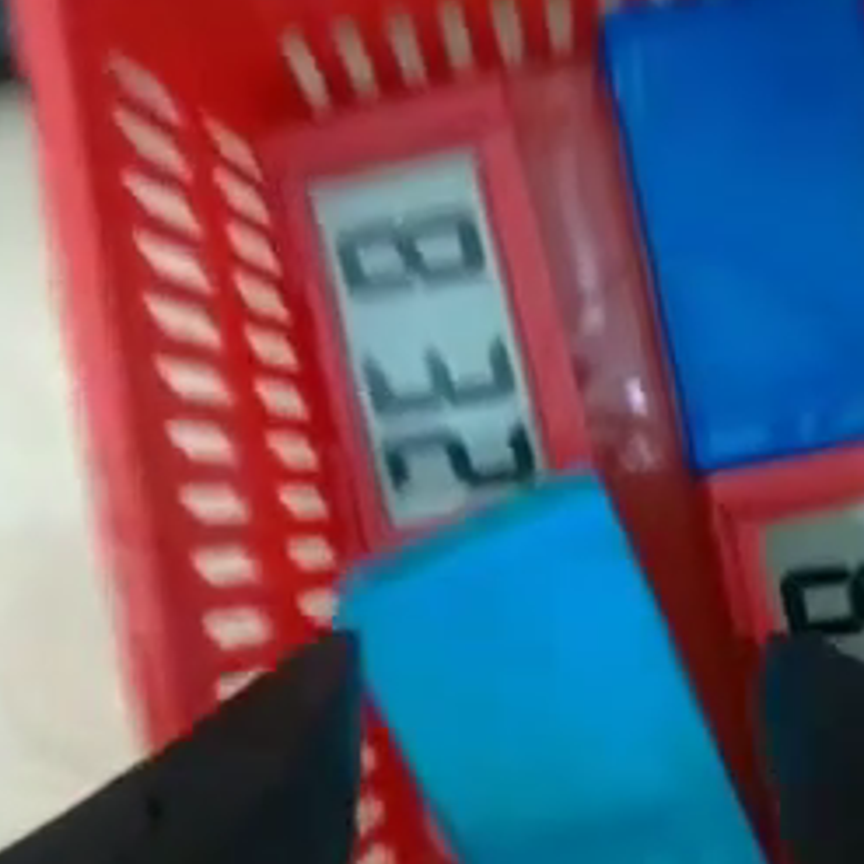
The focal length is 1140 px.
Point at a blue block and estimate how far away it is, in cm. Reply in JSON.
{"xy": [519, 655], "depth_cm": 12.6}
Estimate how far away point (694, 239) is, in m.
0.147
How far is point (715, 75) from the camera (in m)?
0.147
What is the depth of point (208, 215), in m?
0.139
